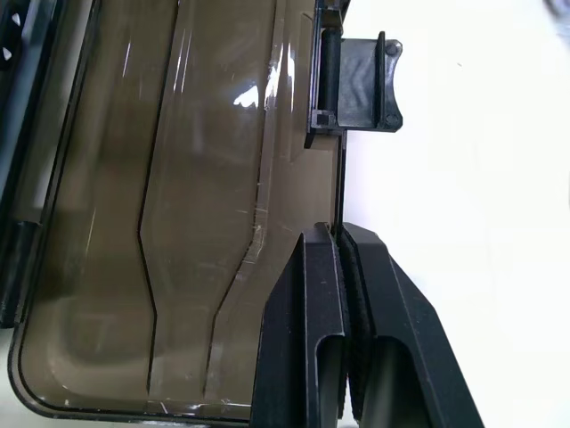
From this vantage point, how far off is the black clasp at <356, 84>? Give it in centimetres.
Answer: About 10.0 centimetres
Judge whether the surface at <129, 70> lies more than 10 centimetres away from the camera. Answer yes or no.
Answer: Yes
Kindly provide the distance between the surface at <56, 265> and the black clasp at <356, 84>. Give it in centimetres.
Answer: About 10.9 centimetres
